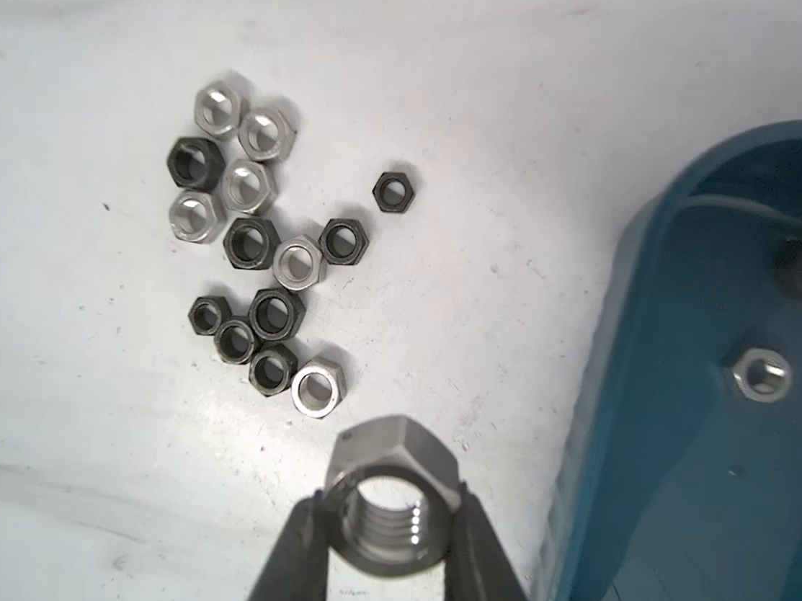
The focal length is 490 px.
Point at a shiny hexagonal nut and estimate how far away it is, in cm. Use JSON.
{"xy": [248, 189], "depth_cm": 24.3}
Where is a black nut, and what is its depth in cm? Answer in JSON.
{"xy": [196, 163], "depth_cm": 24.6}
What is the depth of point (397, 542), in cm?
8.9
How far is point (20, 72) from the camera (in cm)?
26.0
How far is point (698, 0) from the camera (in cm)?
21.6
